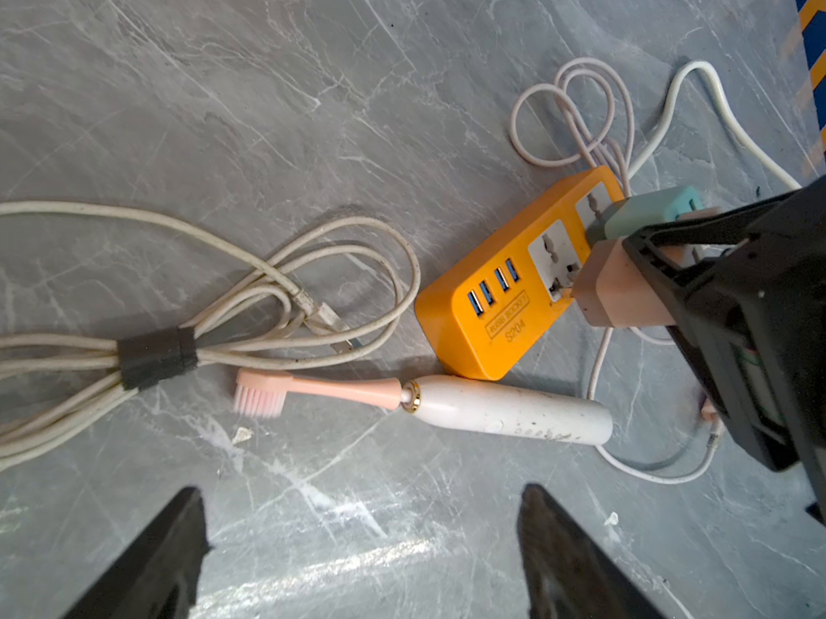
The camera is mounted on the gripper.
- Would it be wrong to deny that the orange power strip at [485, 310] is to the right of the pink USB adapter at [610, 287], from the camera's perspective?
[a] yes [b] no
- b
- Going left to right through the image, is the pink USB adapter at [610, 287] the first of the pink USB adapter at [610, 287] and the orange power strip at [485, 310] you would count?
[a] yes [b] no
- b
